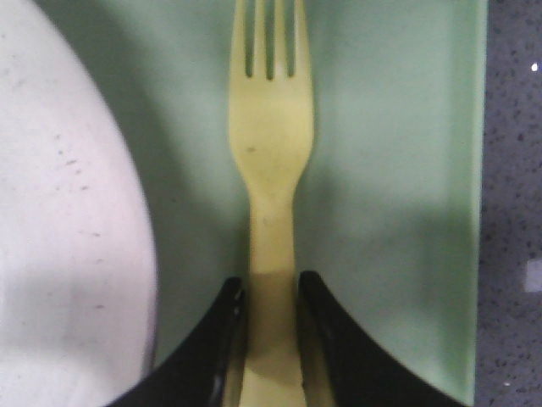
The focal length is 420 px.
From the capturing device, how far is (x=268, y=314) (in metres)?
0.113

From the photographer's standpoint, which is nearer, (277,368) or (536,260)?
(277,368)

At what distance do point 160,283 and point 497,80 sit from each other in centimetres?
12.8

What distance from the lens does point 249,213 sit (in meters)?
0.129

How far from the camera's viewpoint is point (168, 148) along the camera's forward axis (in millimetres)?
125

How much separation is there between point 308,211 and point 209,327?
56 mm

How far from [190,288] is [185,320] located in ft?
0.033

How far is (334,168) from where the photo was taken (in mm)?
132

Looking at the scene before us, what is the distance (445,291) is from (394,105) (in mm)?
63

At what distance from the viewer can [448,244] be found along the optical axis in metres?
0.137

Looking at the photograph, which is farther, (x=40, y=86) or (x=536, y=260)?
(x=536, y=260)

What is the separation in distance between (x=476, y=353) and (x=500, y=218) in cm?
4.8

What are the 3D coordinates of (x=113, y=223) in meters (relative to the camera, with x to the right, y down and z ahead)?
(-0.042, 0.008, 0.113)

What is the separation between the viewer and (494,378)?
14.8cm

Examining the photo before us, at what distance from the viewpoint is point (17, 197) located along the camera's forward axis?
0.389 ft

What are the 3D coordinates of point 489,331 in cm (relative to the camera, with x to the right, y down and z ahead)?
(7.7, 4.8, 14.6)

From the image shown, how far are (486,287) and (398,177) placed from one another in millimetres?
51

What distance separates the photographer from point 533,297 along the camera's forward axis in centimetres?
14.8

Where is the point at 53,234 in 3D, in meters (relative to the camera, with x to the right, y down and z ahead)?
(-0.061, 0.012, 0.120)

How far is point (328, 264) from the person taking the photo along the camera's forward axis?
13.4 cm

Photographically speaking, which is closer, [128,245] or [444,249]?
[128,245]
